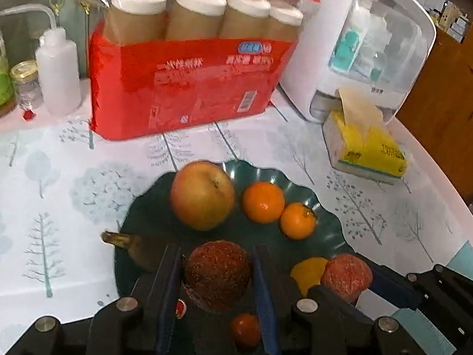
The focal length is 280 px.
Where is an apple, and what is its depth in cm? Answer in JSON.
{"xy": [201, 195], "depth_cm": 23.9}
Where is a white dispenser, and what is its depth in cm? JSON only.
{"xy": [361, 43], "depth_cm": 41.0}
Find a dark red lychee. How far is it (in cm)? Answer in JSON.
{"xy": [217, 277], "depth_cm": 10.5}
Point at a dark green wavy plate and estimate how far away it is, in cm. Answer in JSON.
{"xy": [143, 208], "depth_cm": 25.8}
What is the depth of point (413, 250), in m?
0.32
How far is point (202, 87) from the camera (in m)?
0.33
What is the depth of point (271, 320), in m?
0.07
